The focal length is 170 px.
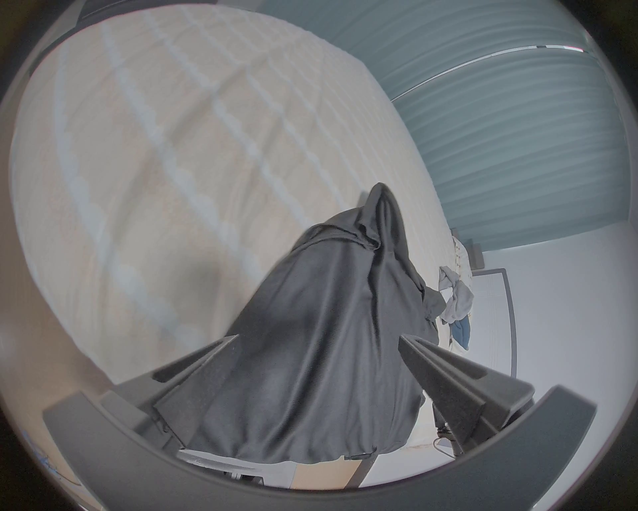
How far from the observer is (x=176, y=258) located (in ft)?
0.324

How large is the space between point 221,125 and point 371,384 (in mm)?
369

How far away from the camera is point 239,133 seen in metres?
0.141

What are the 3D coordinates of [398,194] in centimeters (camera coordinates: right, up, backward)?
(20.3, 15.3, -39.9)

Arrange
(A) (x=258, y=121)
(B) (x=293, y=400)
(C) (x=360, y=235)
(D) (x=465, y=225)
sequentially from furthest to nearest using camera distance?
1. (D) (x=465, y=225)
2. (C) (x=360, y=235)
3. (A) (x=258, y=121)
4. (B) (x=293, y=400)

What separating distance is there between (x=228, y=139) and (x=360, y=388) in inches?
12.99

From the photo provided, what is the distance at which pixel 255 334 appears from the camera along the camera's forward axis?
121 millimetres

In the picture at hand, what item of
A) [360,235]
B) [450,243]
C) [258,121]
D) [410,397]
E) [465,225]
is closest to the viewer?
[258,121]

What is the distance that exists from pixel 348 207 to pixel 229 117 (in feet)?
0.602

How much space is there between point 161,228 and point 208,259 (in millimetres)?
41

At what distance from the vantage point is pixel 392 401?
0.250 m

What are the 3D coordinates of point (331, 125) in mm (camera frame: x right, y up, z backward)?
(23, 223, -253)

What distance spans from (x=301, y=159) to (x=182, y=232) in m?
0.155

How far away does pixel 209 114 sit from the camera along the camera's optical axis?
0.119 metres

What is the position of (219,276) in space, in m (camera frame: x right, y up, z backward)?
(-0.074, -0.016, -0.118)

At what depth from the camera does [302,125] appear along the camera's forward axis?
0.204 metres

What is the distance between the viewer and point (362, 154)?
0.306 m

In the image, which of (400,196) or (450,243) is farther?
(450,243)

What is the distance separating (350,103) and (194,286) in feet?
1.595

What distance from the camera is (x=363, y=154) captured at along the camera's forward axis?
0.308 m

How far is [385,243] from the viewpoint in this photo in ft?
0.815

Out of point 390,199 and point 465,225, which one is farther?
point 465,225

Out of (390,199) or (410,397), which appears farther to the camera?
(410,397)
